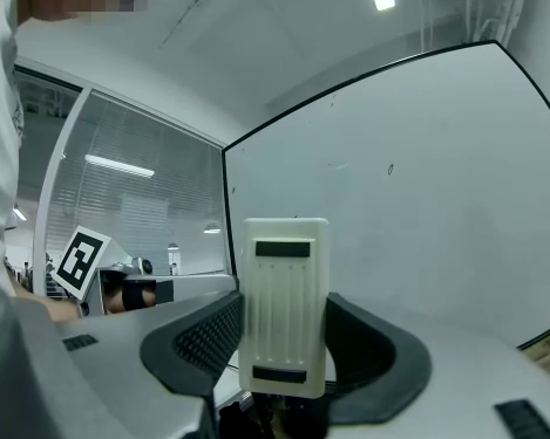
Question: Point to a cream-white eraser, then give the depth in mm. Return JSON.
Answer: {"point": [284, 303], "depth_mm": 93}

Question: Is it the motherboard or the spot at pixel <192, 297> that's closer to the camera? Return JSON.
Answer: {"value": null}

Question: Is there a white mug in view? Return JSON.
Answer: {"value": false}

